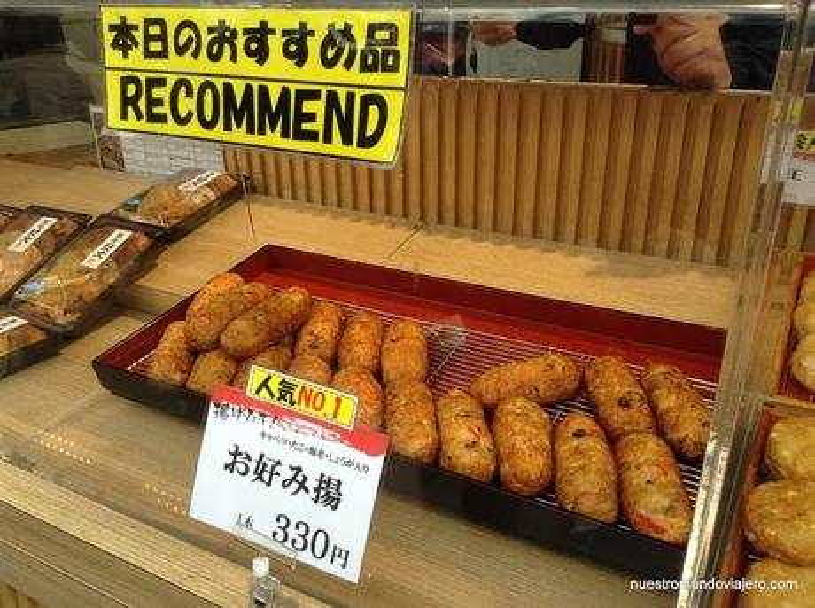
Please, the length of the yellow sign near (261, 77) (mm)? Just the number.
258
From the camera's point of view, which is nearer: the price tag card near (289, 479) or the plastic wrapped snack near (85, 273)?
price tag card
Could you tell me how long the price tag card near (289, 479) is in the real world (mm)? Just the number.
151
